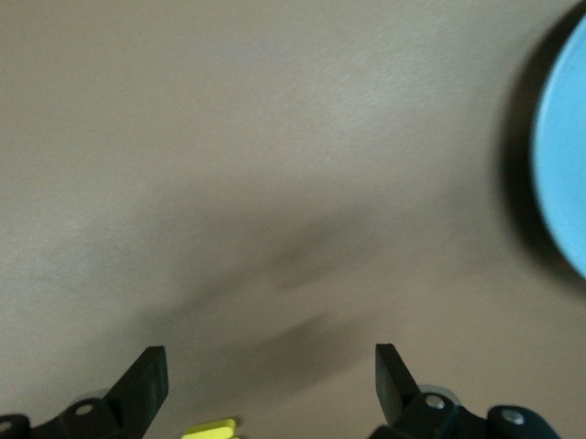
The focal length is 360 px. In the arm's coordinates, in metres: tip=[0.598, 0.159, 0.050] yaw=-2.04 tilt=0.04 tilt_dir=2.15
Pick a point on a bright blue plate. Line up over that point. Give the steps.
Bright blue plate: at (558, 164)
Going straight down, the gripper lands at: (278, 304)
Gap right in the image ~ 0.158 m
Gap up in the image ~ 0.084 m
Image right, in the arm's axes = (cos(yaw), sin(yaw)) = (cos(-2.04), sin(-2.04)) = (-0.452, -0.892)
Image up, in the arm's axes = (-sin(yaw), cos(yaw)) = (0.892, -0.452)
Move = gap right * image right + gap up * image up = 0.158 * (-0.452, -0.892) + 0.084 * (0.892, -0.452) = (0.004, -0.179) m
New position = tip + move = (0.598, 0.159) + (0.004, -0.179) = (0.602, -0.020) m
Distance to move = sqrt(0.004**2 + (-0.179)**2) = 0.179 m
Lined up already (within 0.02 m)? 0.179 >= 0.02, so no
